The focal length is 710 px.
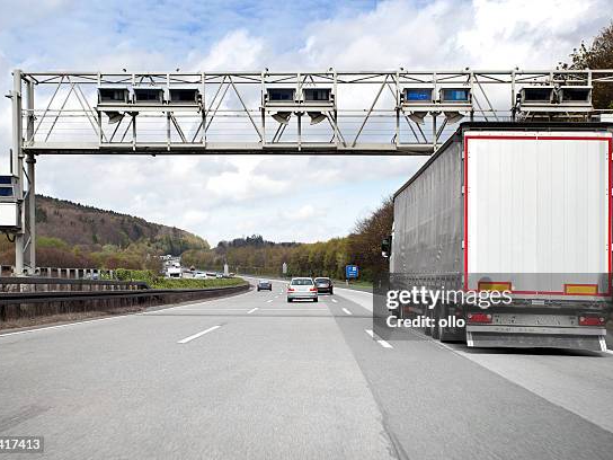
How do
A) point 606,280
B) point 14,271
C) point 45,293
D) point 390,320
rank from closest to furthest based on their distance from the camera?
point 606,280
point 45,293
point 390,320
point 14,271

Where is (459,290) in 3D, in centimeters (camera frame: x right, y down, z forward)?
(266, 105, 1228)

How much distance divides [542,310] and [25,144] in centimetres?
2052

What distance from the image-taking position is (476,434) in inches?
240

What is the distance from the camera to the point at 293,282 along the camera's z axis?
128 feet

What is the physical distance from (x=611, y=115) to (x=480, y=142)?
13956mm

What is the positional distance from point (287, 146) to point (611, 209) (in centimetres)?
1549

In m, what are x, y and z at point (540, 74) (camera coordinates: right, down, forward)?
(8.35, -5.53, 25.18)

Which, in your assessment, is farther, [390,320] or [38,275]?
[38,275]

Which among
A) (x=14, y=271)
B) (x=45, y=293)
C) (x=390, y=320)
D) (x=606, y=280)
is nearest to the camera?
(x=606, y=280)

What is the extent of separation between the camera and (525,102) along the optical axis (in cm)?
2503

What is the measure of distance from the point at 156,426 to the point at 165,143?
68.1ft

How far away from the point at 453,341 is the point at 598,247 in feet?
12.7

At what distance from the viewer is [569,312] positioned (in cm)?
1185

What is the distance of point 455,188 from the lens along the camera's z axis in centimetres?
1271

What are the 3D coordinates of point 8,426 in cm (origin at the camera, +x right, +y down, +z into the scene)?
(-260, 171, 618)

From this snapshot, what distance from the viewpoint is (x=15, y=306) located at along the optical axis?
687 inches

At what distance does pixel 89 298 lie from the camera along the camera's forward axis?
21.6 meters

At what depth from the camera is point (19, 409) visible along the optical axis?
694cm

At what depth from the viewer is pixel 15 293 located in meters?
16.8

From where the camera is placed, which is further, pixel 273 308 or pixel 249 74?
pixel 273 308

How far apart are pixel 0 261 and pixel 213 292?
22101 mm

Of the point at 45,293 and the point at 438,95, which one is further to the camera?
the point at 438,95
